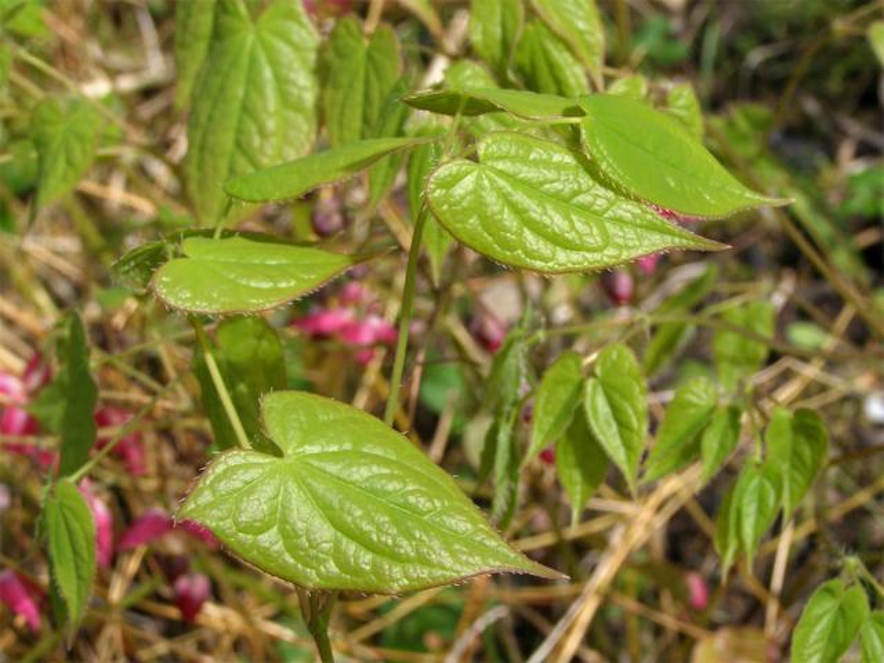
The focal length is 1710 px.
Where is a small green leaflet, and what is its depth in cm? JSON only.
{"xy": [347, 507], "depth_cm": 24.6}
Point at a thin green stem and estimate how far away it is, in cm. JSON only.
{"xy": [220, 386], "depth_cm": 28.1}
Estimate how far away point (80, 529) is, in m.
0.293
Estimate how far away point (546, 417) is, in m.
0.322
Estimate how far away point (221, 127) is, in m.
0.339
